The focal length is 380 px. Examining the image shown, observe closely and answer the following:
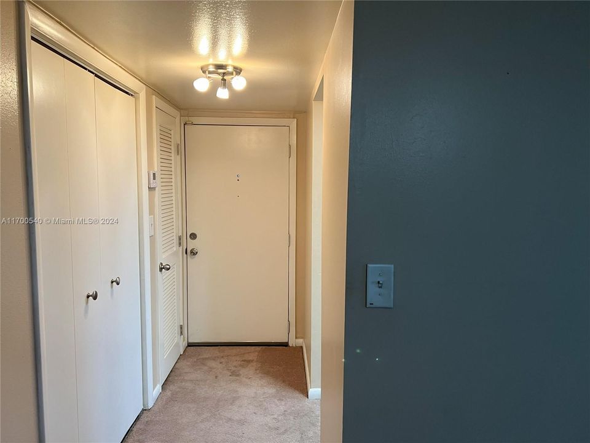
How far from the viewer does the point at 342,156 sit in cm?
120

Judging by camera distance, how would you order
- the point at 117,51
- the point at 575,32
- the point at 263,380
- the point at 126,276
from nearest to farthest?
the point at 575,32, the point at 117,51, the point at 126,276, the point at 263,380

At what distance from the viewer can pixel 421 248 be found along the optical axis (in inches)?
43.1

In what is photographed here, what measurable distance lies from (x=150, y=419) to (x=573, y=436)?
2.16m

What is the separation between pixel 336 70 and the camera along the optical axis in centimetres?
139

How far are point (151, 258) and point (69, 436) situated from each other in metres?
1.12

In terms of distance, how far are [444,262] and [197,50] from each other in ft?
4.58

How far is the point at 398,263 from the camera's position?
3.60 ft

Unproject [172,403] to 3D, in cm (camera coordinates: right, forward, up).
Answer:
(-81, 247, -120)

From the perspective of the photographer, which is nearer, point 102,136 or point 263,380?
point 102,136

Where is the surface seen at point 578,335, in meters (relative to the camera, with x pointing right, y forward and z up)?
(0.84, 1.11, -0.34)

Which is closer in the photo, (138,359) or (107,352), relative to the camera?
(107,352)

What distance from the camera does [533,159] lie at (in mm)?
1077

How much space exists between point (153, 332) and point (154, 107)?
1.48 m

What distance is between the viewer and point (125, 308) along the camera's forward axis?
209 cm

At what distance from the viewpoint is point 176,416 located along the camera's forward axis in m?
2.34

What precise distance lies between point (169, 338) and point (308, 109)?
6.78ft

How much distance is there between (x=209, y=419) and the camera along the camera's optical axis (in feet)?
7.62

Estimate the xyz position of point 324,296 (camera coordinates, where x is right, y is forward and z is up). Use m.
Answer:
(0.14, 1.81, -0.36)

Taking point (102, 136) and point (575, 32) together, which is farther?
point (102, 136)

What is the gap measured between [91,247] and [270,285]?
1.83 m

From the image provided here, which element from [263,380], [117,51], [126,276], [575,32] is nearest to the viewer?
[575,32]

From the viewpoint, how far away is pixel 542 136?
3.51 feet
